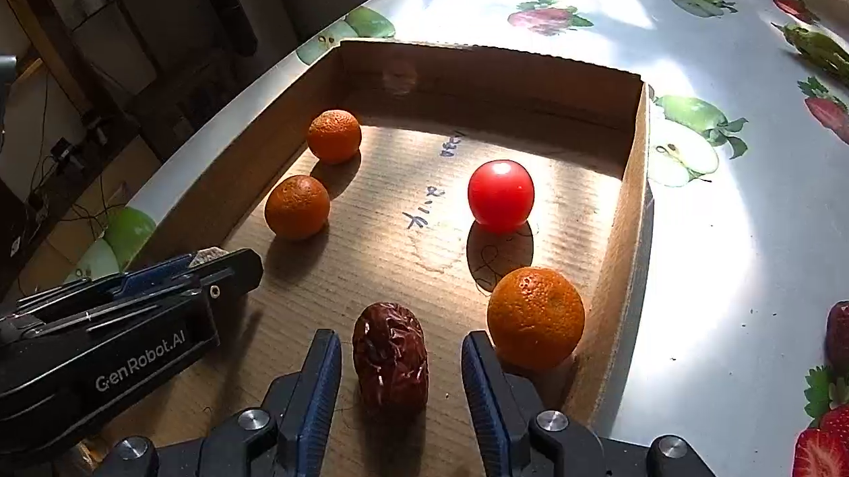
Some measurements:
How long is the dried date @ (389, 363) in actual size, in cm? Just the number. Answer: 4.1
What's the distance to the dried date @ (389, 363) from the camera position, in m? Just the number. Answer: 0.131
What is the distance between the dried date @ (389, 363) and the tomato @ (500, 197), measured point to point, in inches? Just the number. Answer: 3.2
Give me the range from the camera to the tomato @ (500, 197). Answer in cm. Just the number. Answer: 16.6
